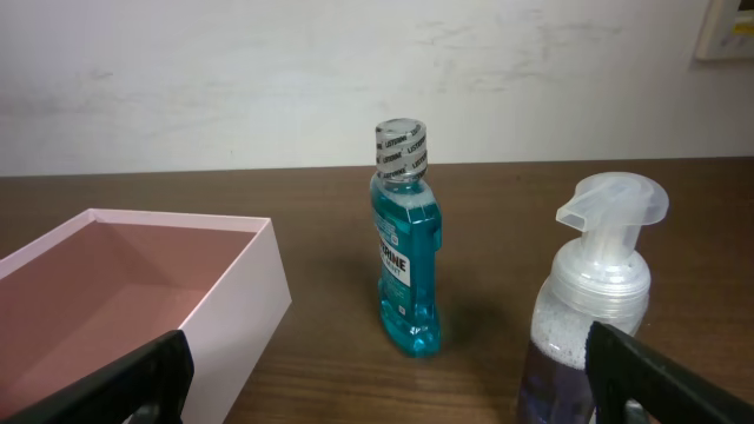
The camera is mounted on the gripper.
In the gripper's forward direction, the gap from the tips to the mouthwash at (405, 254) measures 0.145 meters.
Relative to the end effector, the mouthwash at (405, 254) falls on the right.
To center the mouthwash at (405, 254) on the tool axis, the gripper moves 0.020 meters to the right and 0.060 meters down.
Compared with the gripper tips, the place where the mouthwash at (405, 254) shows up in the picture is higher.
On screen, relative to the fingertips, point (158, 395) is lower.
